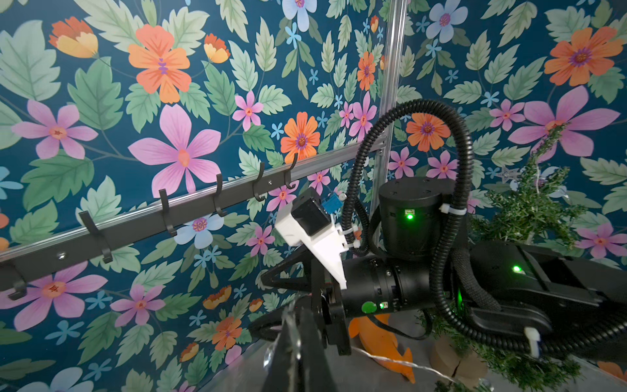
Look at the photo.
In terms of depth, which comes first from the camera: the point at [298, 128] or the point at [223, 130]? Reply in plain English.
The point at [223, 130] is the nearer one.
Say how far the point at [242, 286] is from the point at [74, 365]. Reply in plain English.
My estimate is 26.8 cm.
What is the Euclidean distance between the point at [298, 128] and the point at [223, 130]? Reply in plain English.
Roughly 16.5 cm.
